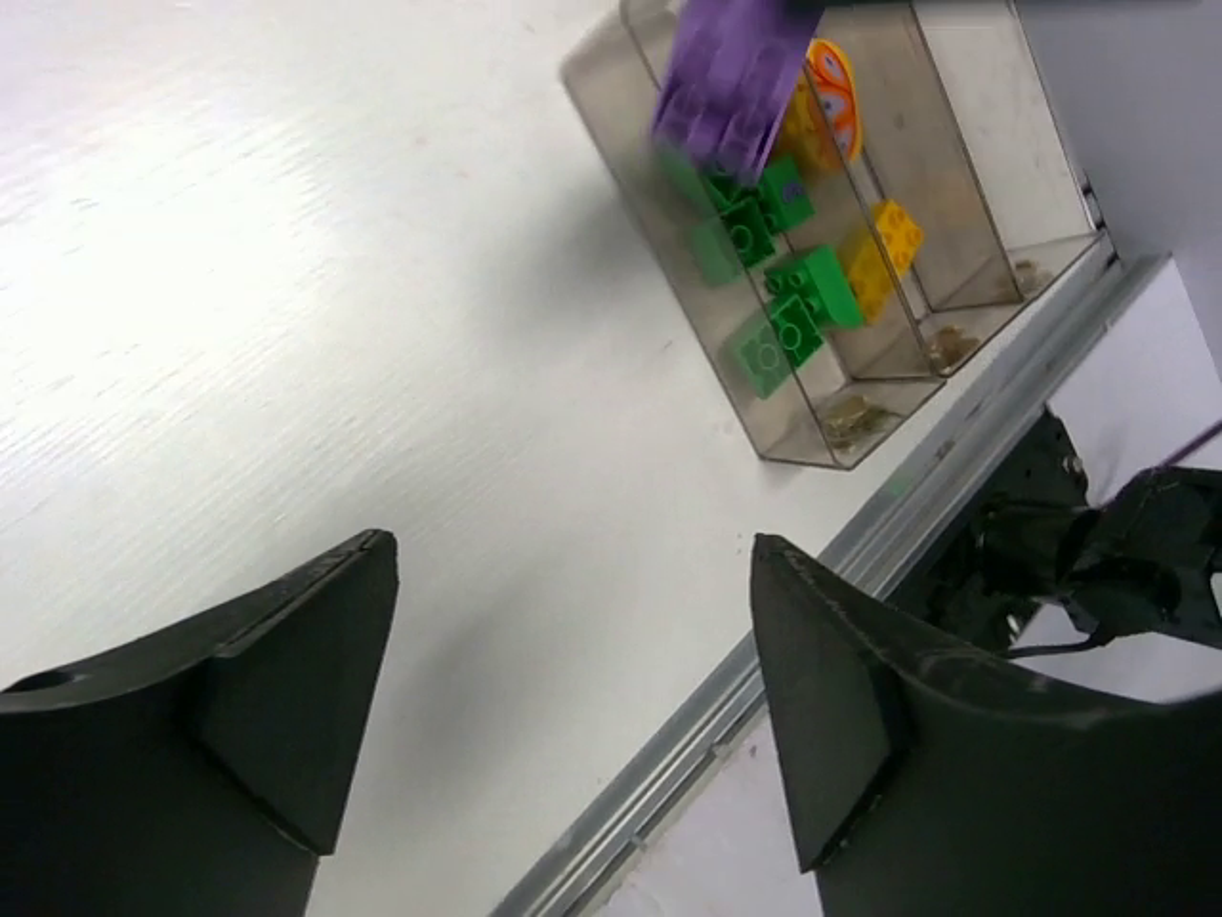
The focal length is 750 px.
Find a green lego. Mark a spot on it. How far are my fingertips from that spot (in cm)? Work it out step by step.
Where the fingertips would meet: pixel (569, 550), depth ≈ 14.9 cm
Green lego: pixel (812, 276), depth ≈ 37.7 cm
Forward = object depth − fingertip depth = 37.7 − 14.9 = 22.8 cm
Right of the fingertips ≈ 11.4 cm
Down from the fingertips ≈ -11.2 cm
Total distance = √(forward² + right² + down²) = √(22.8² + 11.4² + (-11.2)²) = 27.8 cm
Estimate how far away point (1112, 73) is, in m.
0.516
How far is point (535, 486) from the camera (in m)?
0.354
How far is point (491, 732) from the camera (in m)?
0.351
